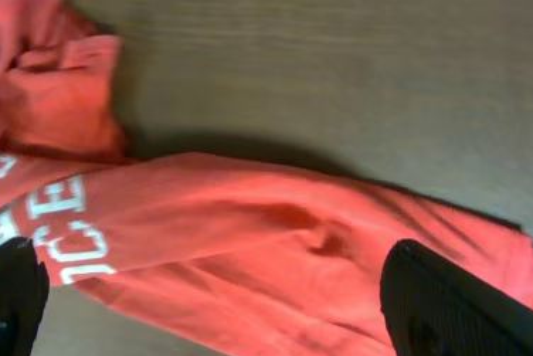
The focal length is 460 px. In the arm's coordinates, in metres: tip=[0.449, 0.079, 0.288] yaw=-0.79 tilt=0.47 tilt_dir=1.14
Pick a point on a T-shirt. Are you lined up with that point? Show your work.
T-shirt: pixel (226, 247)
Spot straight below the gripper: (272, 187)
Offset right in the picture ≈ -0.037 m
Offset up in the picture ≈ -0.050 m
Picture right, in the arm's axes = (cos(yaw), sin(yaw)) = (cos(-0.79), sin(-0.79)) = (0.704, -0.710)
Picture up, in the arm's axes = (-sin(yaw), cos(yaw)) = (0.710, 0.704)
Move = offset right * picture right + offset up * picture up = -0.037 * (0.704, -0.710) + (-0.050) * (0.710, 0.704) = (-0.062, -0.009) m
Goal = tip + move = (0.449, 0.079) + (-0.062, -0.009) = (0.387, 0.070) m
Length of the move = sqrt((-0.062)^2 + (-0.009)^2) = 0.063 m
Lined up (within 0.02 m)? 0.063 >= 0.02, so no
